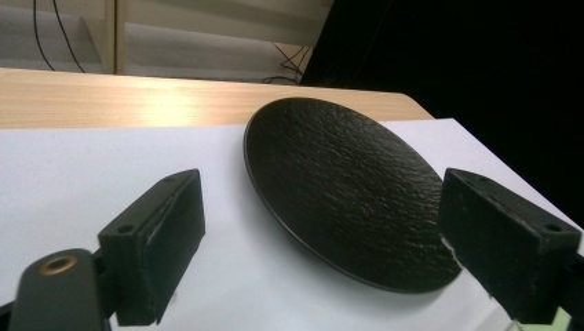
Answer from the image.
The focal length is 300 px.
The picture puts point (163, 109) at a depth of 283 millimetres.
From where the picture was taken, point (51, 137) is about 188 millimetres away.
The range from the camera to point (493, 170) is 440 millimetres.
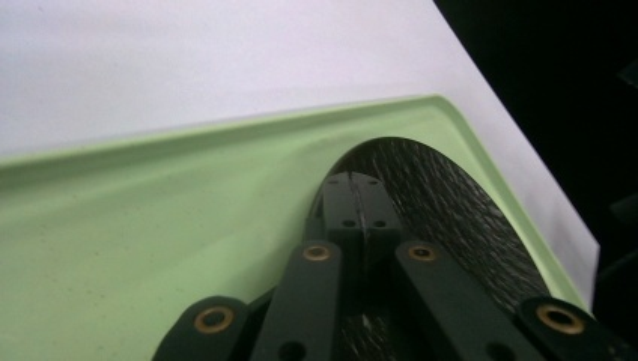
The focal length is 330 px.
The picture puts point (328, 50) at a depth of 240 millimetres.
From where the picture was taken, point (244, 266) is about 124 millimetres away.
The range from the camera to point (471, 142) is 311 millimetres.
